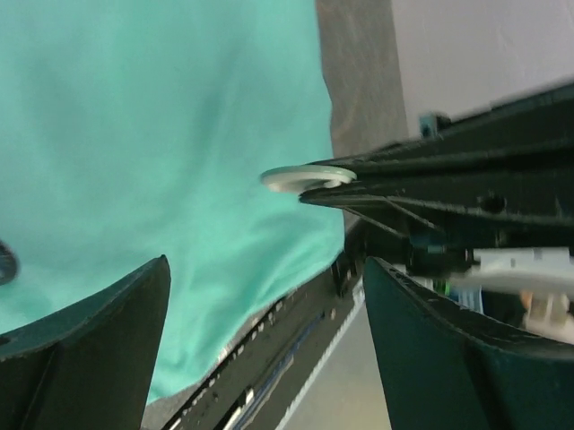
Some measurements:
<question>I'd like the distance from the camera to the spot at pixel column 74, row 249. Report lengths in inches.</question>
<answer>around 8.8 inches</answer>
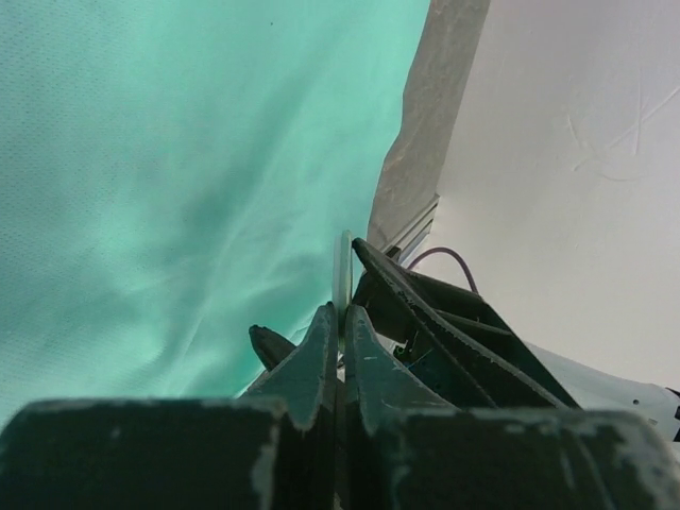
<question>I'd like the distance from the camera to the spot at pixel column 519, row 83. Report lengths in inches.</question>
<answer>around 26.1 inches</answer>
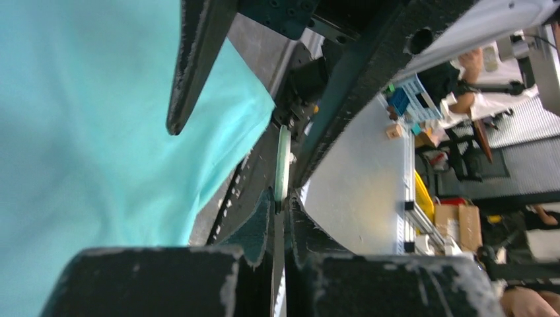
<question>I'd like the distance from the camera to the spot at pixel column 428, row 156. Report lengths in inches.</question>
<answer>around 146.4 inches</answer>
